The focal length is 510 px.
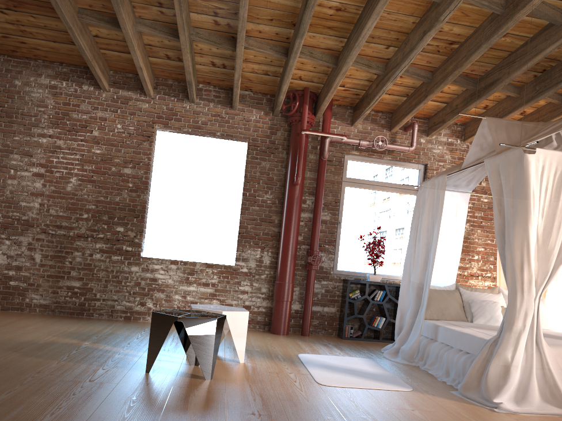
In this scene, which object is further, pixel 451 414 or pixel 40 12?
pixel 40 12

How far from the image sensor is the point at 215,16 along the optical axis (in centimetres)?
553

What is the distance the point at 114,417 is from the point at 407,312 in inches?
157

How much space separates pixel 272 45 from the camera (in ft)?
19.5

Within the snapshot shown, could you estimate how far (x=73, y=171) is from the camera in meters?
7.06

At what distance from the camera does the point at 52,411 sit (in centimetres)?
287

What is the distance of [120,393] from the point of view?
3.35m

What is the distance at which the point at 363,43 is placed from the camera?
5.16 metres

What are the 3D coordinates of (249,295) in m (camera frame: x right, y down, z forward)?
(-0.44, 1.21, 7.16)

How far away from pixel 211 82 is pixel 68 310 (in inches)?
144

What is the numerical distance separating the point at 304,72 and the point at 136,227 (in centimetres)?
305

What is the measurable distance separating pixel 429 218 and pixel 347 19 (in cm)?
232

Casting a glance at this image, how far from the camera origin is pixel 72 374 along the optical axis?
3.75 metres

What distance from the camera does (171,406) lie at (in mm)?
3157

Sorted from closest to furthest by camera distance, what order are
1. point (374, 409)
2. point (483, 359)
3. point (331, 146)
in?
point (374, 409) < point (483, 359) < point (331, 146)

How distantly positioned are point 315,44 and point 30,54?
3.85 m

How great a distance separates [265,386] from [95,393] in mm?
1241

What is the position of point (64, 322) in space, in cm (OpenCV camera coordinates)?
(-264, 138, 627)

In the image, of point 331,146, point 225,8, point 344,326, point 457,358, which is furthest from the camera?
point 331,146

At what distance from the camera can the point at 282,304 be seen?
6.89 m

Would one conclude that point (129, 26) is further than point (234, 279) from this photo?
No

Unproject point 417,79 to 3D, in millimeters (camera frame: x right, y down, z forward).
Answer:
(1645, -1574, 6197)
